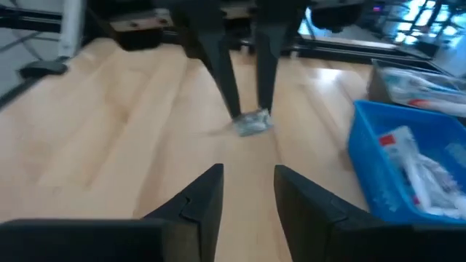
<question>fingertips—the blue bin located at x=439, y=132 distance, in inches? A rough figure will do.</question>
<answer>Close to 10 in.</answer>
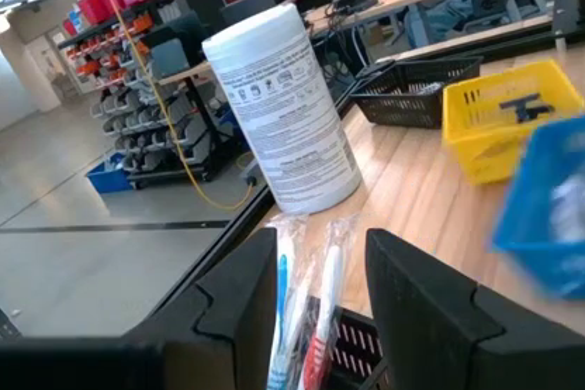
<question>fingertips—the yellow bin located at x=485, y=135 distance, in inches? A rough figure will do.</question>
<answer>Close to 13 in.</answer>
